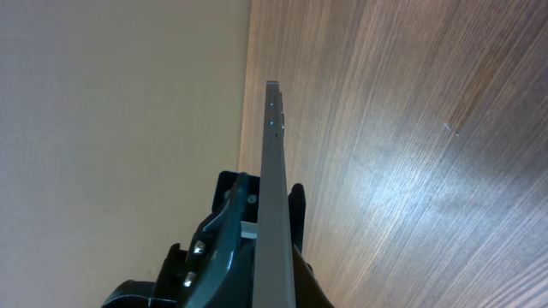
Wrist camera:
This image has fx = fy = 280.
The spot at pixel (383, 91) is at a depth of 352 mm.
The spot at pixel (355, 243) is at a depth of 468 mm.
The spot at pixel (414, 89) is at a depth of 320 mm.
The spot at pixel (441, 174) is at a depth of 323 mm.
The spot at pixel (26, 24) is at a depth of 334 mm.
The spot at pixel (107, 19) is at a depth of 383 mm.
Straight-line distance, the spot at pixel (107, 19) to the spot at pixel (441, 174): 480 mm.
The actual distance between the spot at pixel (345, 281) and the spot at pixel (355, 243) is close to 103 mm.
